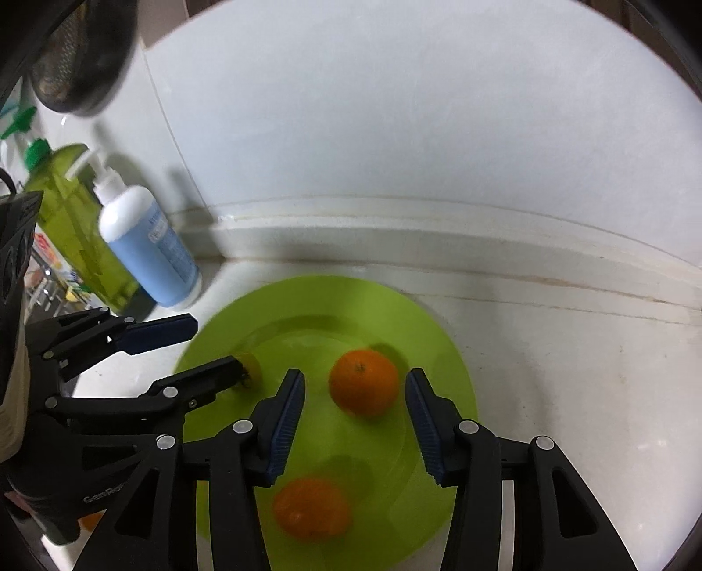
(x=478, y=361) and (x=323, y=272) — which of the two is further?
(x=323, y=272)

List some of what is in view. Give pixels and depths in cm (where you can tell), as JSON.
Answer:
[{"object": "orange", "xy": [364, 382], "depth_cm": 14.3}, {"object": "green fruit", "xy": [253, 369], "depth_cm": 16.9}, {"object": "blue-and-white pump bottle", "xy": [148, 250], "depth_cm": 17.7}, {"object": "plate", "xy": [438, 352], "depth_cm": 16.7}, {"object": "green bottle", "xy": [74, 228]}]

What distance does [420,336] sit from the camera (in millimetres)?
177

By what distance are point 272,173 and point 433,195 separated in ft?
0.433

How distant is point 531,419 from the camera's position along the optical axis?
5.73 inches

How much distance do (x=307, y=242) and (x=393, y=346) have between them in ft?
0.403

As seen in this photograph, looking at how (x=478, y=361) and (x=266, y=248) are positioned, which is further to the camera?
(x=266, y=248)

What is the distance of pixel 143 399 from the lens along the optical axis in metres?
0.081

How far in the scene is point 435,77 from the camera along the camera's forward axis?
0.117 m

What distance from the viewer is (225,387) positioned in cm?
13.0

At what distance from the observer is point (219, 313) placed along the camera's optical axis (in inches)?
8.10

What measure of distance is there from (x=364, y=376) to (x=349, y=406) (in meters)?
0.020

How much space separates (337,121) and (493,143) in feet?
0.355

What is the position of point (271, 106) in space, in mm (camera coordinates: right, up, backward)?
(-59, 139, -150)

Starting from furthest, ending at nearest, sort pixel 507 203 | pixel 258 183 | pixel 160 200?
pixel 160 200
pixel 258 183
pixel 507 203

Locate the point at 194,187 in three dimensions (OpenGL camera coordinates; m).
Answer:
(-0.161, 0.115, -0.219)

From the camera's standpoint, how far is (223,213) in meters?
0.242

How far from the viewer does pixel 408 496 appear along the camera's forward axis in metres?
0.122
